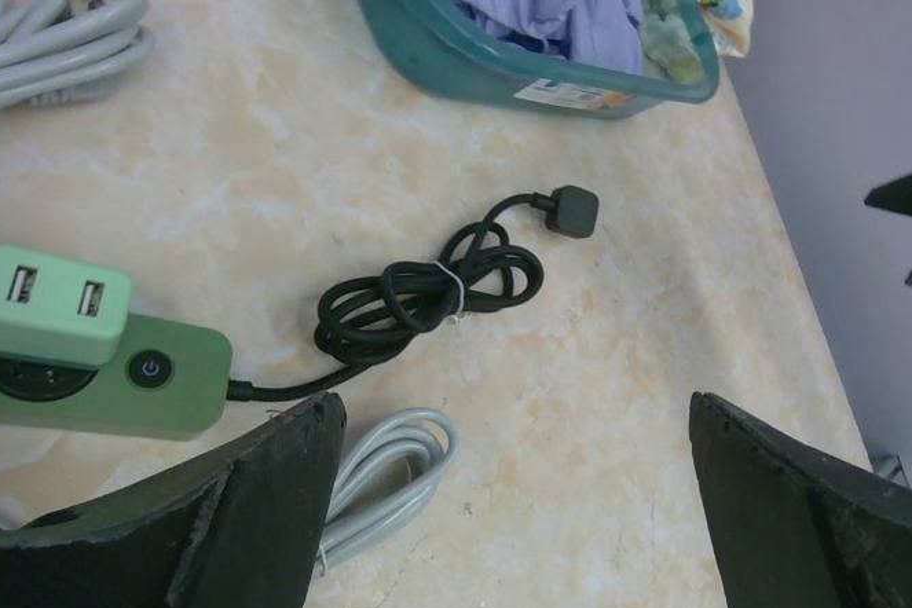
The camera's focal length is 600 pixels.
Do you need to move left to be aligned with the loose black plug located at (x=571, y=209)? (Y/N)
N
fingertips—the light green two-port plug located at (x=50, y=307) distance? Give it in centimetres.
15.3cm
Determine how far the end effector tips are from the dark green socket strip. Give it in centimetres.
17.8cm
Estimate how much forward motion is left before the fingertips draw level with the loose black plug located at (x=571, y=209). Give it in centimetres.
26.7cm
